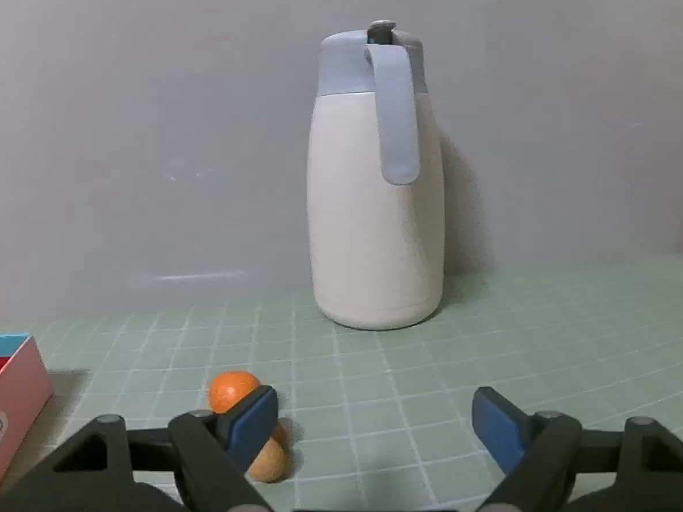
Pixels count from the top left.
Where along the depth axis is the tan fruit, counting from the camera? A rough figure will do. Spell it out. twenty-one centimetres
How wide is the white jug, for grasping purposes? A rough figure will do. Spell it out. twelve centimetres
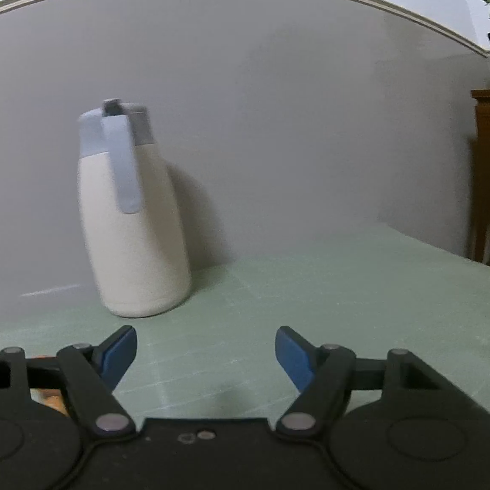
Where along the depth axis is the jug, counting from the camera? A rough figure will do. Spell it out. thirty-five centimetres
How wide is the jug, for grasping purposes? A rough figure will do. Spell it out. twelve centimetres
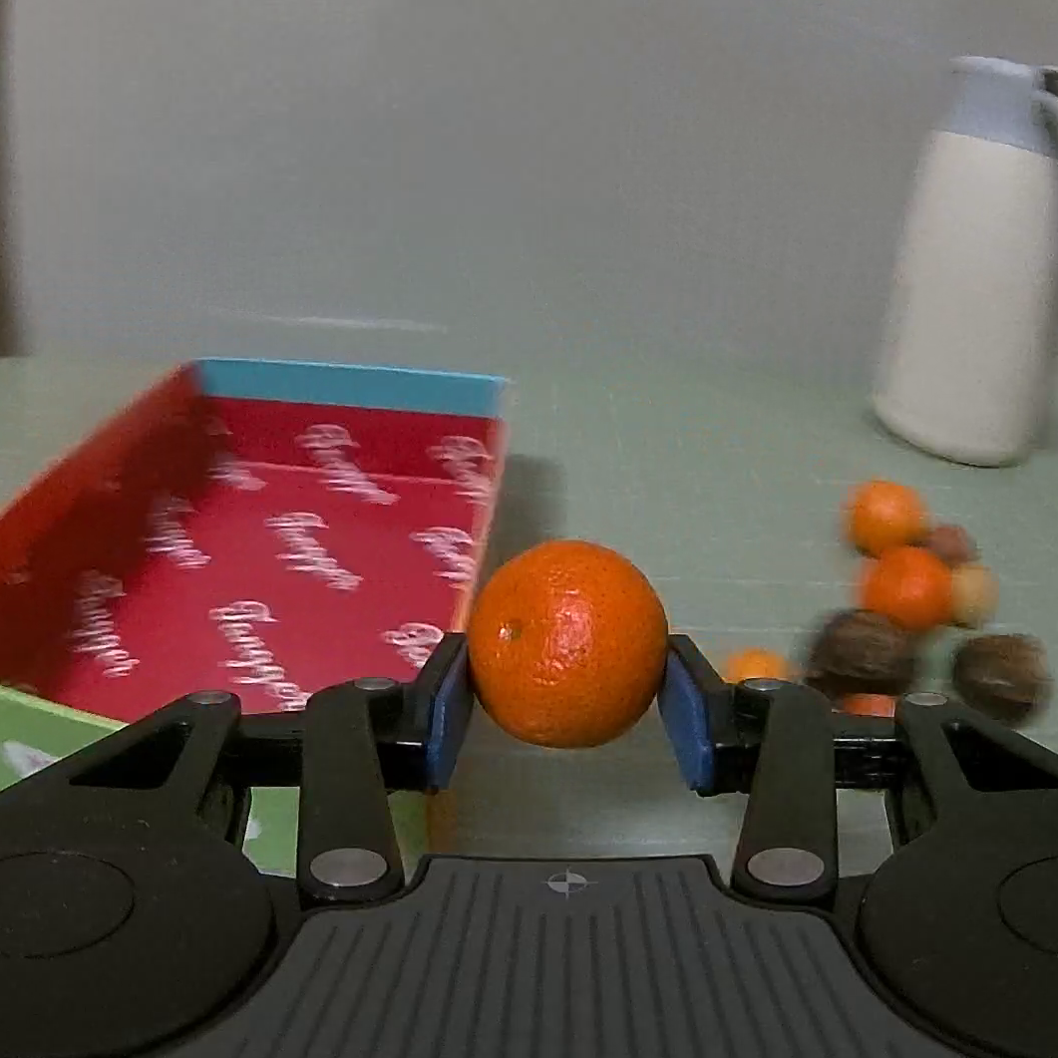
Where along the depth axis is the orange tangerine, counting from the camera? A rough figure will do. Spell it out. twelve centimetres
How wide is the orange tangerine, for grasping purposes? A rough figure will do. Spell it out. three centimetres
